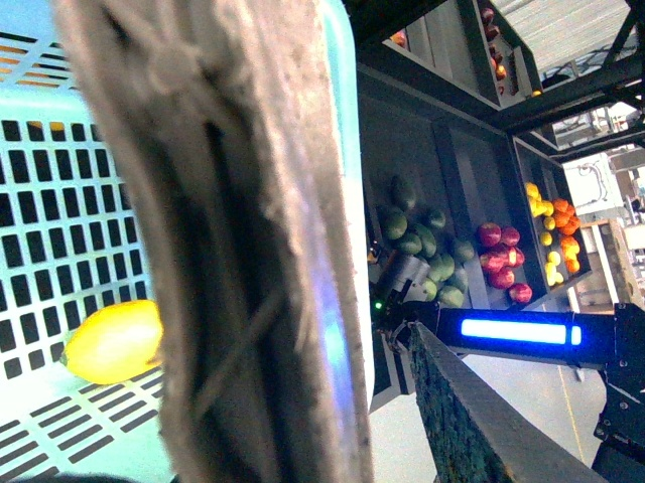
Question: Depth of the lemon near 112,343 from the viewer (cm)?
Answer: 29.3

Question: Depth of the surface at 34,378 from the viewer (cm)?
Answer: 28.2

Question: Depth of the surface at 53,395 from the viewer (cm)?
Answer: 28.7

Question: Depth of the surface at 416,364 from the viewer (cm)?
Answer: 9.6

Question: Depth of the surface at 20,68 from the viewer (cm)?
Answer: 22.8

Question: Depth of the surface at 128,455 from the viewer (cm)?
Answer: 24.2

